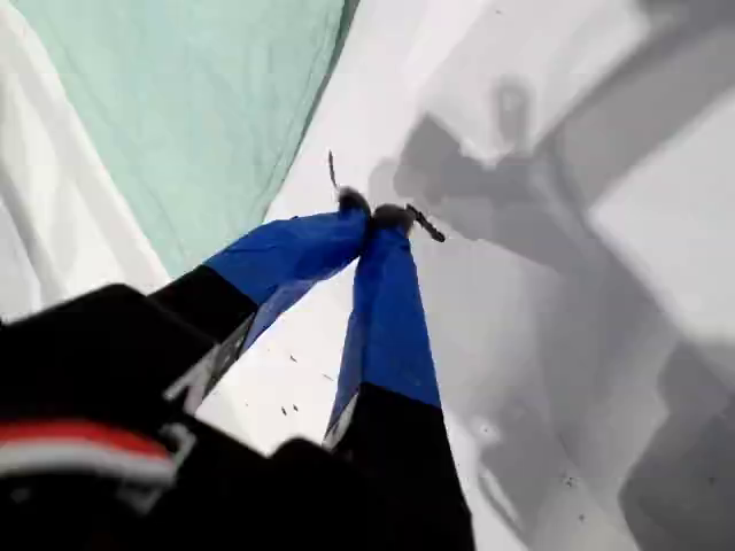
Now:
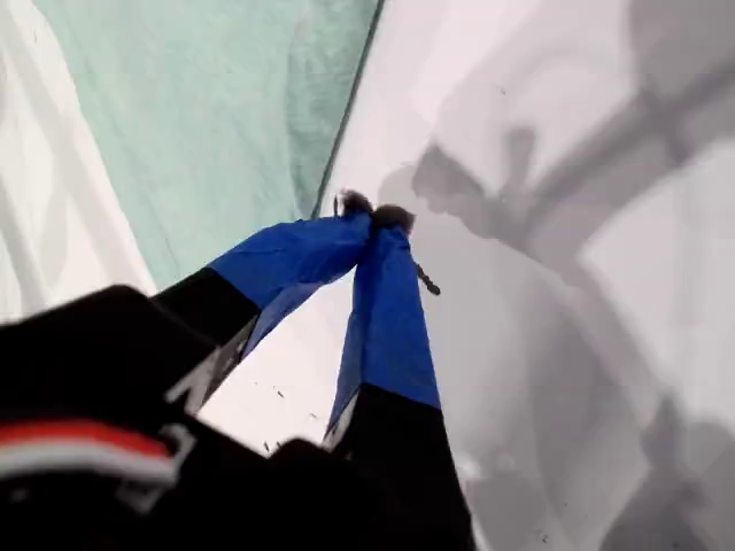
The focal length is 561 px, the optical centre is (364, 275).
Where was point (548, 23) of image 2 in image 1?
out of view
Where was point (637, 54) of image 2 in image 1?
out of view
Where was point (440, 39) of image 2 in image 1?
out of view
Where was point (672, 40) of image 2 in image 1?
out of view
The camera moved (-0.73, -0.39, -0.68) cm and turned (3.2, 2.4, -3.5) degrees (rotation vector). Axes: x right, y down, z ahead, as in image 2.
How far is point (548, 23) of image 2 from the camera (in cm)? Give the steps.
In image 1: out of view, so can't triangulate
Depth by eye ≈ 13.6 cm
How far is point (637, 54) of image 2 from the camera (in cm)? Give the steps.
In image 1: out of view, so can't triangulate
Depth by eye ≈ 12.4 cm
